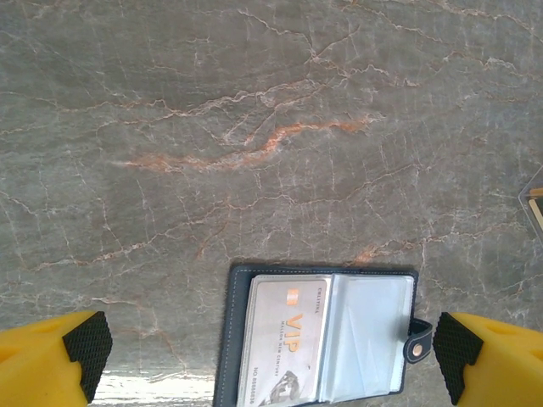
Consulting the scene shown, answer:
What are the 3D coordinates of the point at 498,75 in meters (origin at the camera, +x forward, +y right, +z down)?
(0.295, 0.206, -0.115)

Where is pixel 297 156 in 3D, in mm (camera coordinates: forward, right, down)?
(229, 21, -33)

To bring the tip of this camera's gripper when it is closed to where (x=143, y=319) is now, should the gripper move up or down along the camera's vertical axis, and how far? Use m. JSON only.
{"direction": "down", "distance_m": 0.035}

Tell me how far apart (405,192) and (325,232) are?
0.08 m

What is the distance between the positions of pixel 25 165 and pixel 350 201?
0.20 metres

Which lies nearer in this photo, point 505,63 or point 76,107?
point 76,107

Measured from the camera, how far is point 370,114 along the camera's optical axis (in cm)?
24.8

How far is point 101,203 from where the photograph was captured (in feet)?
0.61

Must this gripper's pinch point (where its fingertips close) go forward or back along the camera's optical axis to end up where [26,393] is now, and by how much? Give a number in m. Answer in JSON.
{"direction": "back", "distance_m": 0.029}

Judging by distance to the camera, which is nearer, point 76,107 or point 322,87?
point 76,107

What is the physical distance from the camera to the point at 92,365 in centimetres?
8.7

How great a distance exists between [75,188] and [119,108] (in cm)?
5.0

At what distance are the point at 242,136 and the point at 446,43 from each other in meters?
0.19

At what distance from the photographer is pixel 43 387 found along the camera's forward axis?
0.07m

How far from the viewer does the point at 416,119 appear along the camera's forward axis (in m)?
0.26

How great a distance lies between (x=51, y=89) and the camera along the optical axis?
0.17 metres

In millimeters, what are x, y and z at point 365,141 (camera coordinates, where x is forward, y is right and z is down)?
(248, 73, -47)

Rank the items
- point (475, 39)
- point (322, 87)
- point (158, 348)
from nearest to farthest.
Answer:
point (158, 348) → point (322, 87) → point (475, 39)

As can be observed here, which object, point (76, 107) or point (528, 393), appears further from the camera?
point (76, 107)

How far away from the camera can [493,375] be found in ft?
0.23

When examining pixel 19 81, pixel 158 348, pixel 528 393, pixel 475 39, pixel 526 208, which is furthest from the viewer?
pixel 526 208

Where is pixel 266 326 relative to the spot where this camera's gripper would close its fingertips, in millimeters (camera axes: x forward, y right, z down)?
(126, -2, 46)

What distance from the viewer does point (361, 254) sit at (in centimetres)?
25.5

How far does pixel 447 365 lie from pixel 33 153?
203 mm

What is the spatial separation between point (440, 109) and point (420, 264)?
0.13 meters

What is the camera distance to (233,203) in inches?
8.47

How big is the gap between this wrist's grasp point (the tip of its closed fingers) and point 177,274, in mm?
126
